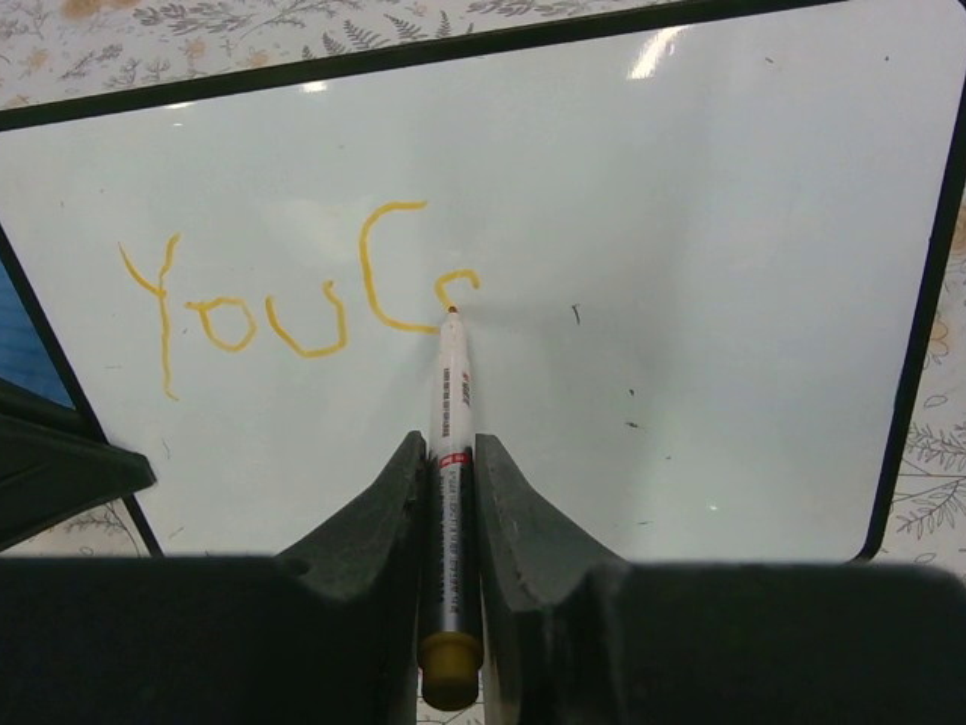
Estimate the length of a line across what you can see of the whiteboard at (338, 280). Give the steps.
True size: about 29.7 cm
Opposite edges: (18, 280), (922, 280)
Apparent size = 922 - 18 = 904 px
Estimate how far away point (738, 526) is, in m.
0.261
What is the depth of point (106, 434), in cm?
25.5
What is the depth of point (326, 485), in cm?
25.9
